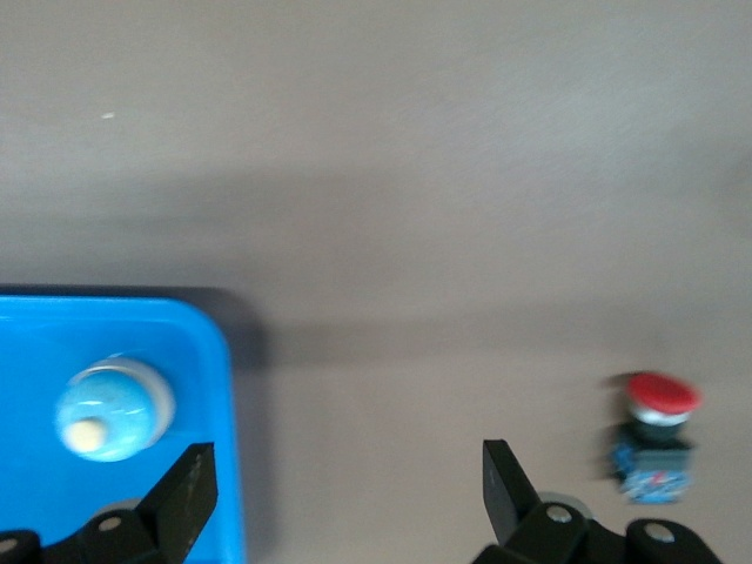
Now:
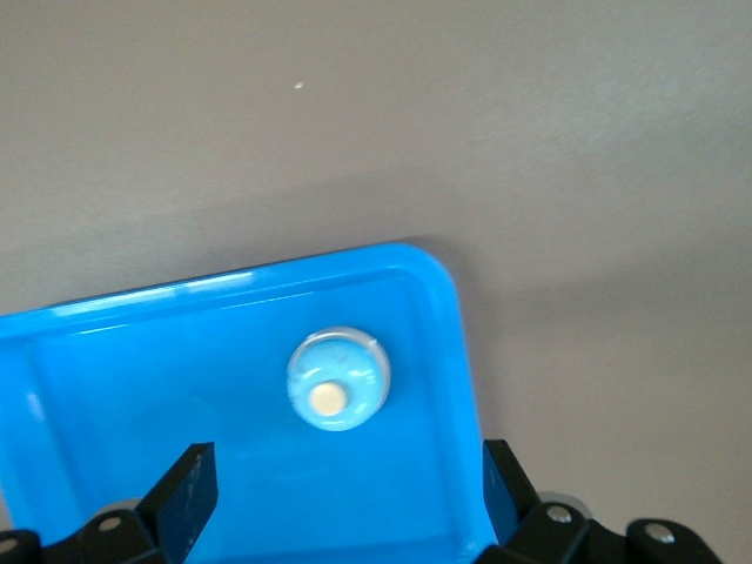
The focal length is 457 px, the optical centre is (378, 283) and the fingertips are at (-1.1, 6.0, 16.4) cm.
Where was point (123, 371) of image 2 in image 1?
out of view
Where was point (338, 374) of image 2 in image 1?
[103, 412]
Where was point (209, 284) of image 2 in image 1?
out of view
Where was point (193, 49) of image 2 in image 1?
out of view
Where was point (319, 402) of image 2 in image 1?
[77, 437]
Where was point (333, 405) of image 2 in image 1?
[90, 443]
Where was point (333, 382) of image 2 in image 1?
[95, 419]
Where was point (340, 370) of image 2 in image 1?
[105, 409]
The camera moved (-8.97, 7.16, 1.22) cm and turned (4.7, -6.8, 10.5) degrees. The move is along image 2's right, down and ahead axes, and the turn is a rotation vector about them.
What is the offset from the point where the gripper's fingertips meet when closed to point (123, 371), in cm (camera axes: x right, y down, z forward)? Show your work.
Match in image 1: out of view, so can't triangulate
Depth by eye ≈ 31.7 cm
Right of the camera ≈ -17.9 cm
Down from the camera ≈ 6.2 cm
From the fingertips = (right, down, depth) − fingertips = (-17.9, 6.2, 31.7) − (-1.1, 6.0, 16.4) = (-16.8, 0.2, 15.3) cm
Would closing now pinch that exact spot? no
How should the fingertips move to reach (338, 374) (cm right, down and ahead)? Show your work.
Match in image 1: (103, 412)
Lens distortion: small
With the camera's turn undone = (103, 412) rotated by (-4.7, 6.8, -10.5) degrees = (195, 487)
Shift in x = 195 − 338 = -143 px
Pixels from centre = 195 − 378 = -183 px
Depth = (focal length × move right − pixels from centre × move ahead) / shift = (457 × (-8.97) − (-183) × 1.22) / (-143) = (-4099.29 − (-223.26)) / (-143) = -3876.03 / (-143) = 27.1 cm
Right of the camera = (x − centre x) × depth / focal length = (338 − 378) × 27.1 / 457 = -2.4 cm
Down from the camera = (y − centre y) × depth / focal length = (374 − 283) × 27.1 / 457 = 5.4 cm
From the fingertips = (right, down, depth) − fingertips = (-2.4, 5.4, 27.1) − (-1.1, 6.0, 16.4) = (-1.3, -0.6, 10.7) cm
Would closing now pinch that exact spot? no
